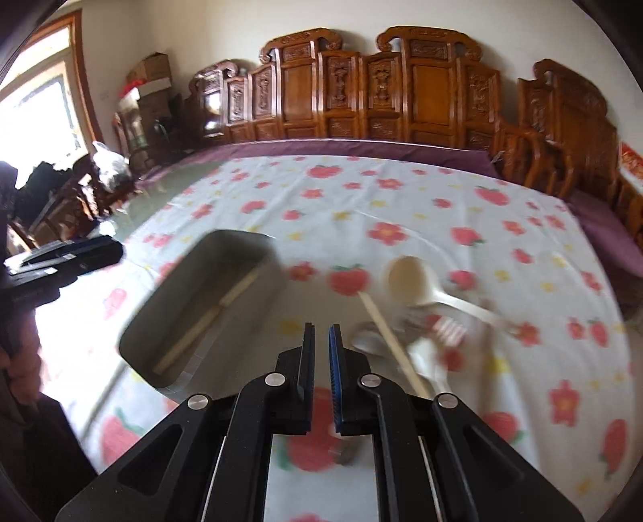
Question: Please tell me the depth of the spot at column 206, row 72 as seen from the camera.
Answer: 1190 mm or so.

Question: What distance separates the spot at column 217, row 142 from the camera?
Answer: The camera is 1479 mm from the spot at column 217, row 142.

Question: what is distance of the spot at column 254, row 313 to the camera
Answer: Estimated at 247 mm.

